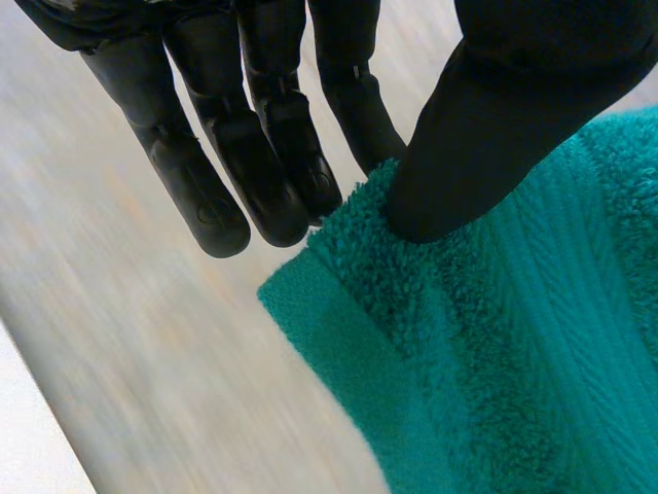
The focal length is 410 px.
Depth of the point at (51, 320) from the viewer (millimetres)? That's 555 millimetres.
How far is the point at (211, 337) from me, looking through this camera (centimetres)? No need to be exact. I'd estimate 56 centimetres.
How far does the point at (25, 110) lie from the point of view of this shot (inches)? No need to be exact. It's 24 inches away.
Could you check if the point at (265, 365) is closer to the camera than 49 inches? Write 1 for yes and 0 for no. 1
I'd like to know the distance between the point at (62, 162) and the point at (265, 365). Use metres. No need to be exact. About 0.42 metres, straight-line.
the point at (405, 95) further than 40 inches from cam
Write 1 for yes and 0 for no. 0
